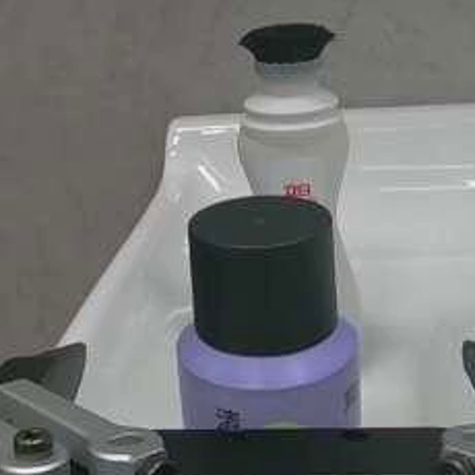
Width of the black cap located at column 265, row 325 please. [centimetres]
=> 3.0 cm
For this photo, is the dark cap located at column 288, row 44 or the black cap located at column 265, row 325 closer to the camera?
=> the black cap
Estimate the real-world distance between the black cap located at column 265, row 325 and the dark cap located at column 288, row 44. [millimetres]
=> 146 mm
